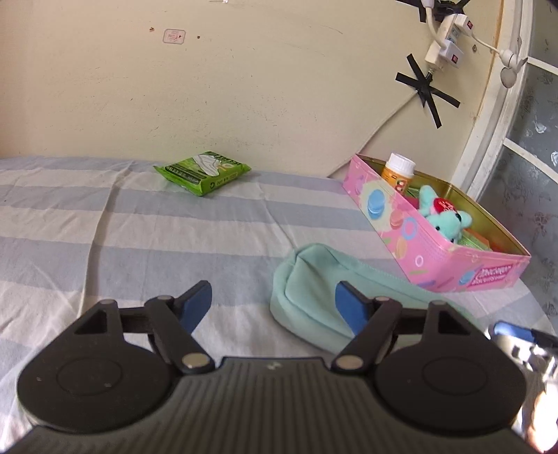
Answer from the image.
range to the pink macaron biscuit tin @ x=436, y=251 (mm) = 252
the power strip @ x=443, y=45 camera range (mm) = 331
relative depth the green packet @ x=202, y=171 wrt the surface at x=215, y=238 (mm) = 84
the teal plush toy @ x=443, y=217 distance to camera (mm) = 286
